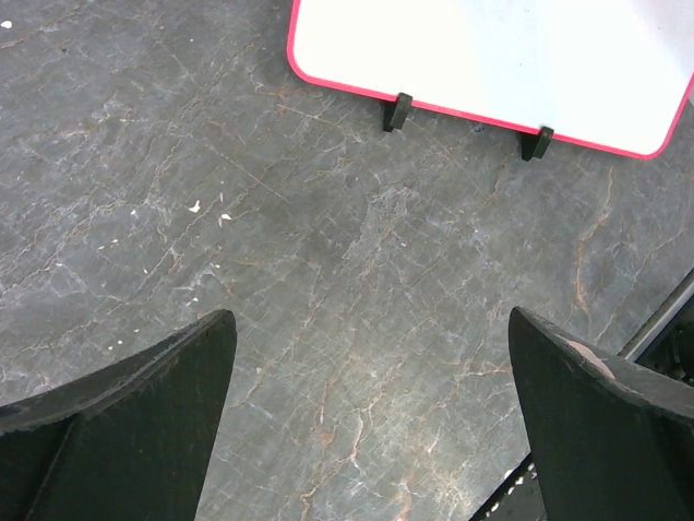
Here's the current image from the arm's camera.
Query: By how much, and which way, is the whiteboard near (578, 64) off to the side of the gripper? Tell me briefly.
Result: Probably 20.3 cm right.
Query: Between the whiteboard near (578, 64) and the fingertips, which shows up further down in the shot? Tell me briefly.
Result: In the shot, the fingertips appear further down.
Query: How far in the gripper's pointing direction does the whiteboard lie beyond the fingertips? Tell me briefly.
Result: Approximately 35.7 cm.
